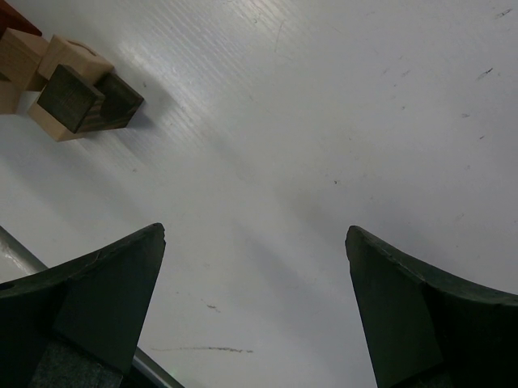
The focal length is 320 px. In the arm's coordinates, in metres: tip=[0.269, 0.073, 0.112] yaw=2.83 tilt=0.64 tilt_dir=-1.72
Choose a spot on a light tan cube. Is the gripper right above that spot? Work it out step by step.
Light tan cube: pixel (63, 52)
Going straight down, the gripper lands at: (276, 183)
Offset right in the image ≈ -0.141 m
Offset up in the image ≈ 0.094 m
Image right, in the arm's axes = (cos(yaw), sin(yaw)) = (cos(2.83), sin(2.83)) = (-0.952, 0.307)
Image up, in the arm's axes = (-sin(yaw), cos(yaw)) = (-0.307, -0.952)
Move = offset right * image right + offset up * image up = -0.141 * (-0.952, 0.307) + 0.094 * (-0.307, -0.952) = (0.105, -0.133) m
Goal = tip + move = (0.269, 0.073) + (0.105, -0.133) = (0.374, -0.060) m
Length of the move = sqrt(0.105^2 + (-0.133)^2) = 0.169 m
Lined up (within 0.02 m)? 0.169 >= 0.02, so no
